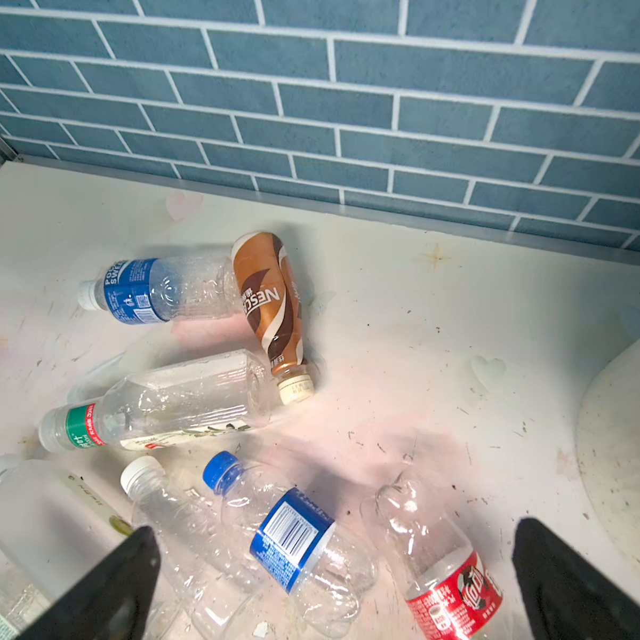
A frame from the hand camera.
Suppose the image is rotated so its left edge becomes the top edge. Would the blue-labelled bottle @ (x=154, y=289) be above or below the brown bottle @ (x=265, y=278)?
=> above
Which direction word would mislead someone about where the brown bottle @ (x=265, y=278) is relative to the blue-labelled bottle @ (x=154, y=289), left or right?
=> left
